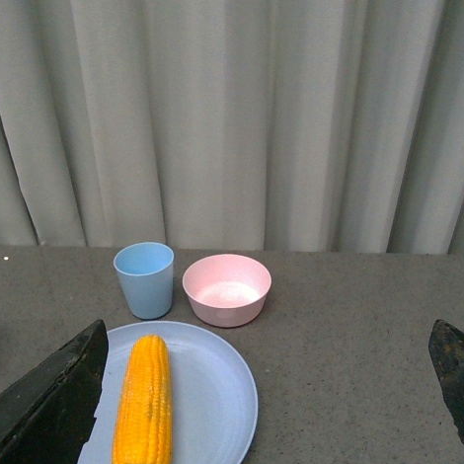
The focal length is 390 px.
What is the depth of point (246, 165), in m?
0.60
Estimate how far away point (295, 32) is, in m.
0.52
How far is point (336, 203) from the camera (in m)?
0.66
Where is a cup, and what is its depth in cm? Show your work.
Pixel: (144, 279)
Endpoints: (119, 281), (173, 281)
Size in pixels = 173 − 119 = 54 px
Real size ≈ 6.7 cm
Depth = focal length × real size / size in pixels = 390 × 6.7 / 54 = 48.4 cm
